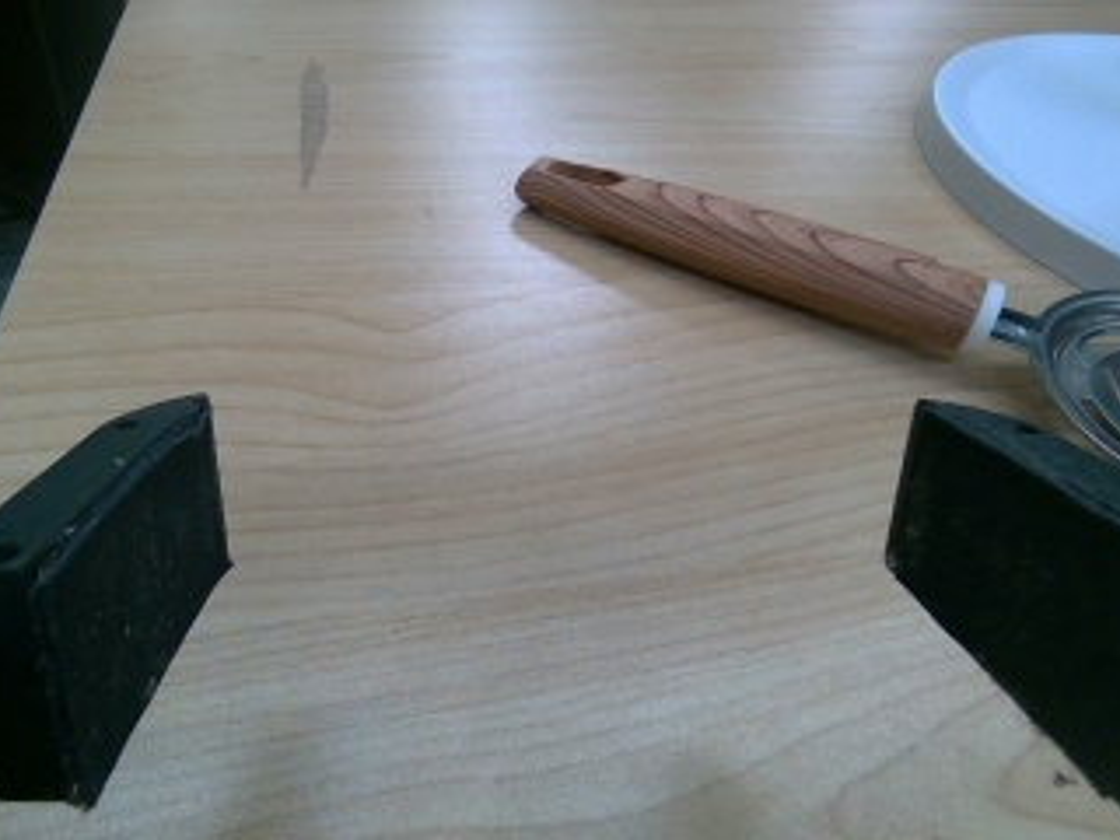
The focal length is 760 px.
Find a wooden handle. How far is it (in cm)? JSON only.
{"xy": [880, 288], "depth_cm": 17.5}
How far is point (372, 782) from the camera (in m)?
0.112
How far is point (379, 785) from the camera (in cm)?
11.2
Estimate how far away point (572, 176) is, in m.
0.207
